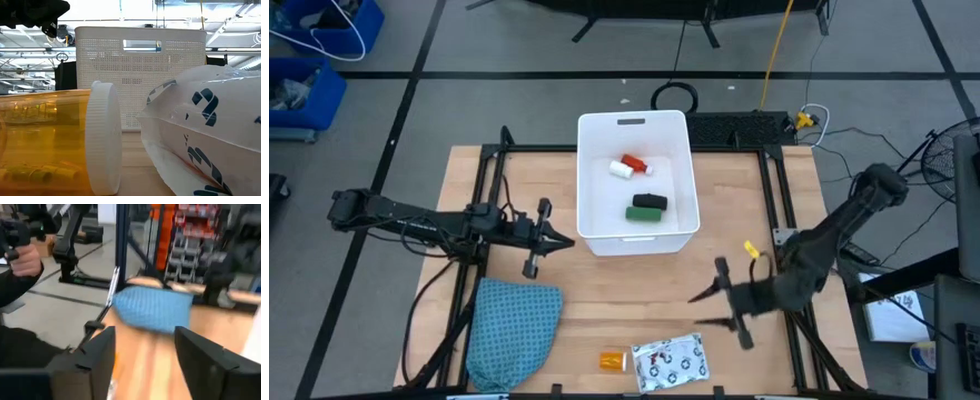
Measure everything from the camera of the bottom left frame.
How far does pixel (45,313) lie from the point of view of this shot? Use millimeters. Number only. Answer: 1876
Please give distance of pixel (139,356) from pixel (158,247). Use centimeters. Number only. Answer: 231.9
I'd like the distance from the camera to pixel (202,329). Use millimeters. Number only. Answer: 562
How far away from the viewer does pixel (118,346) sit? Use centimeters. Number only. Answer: 47.9
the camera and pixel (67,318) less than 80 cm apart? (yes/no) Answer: no
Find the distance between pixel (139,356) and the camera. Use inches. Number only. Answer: 17.8
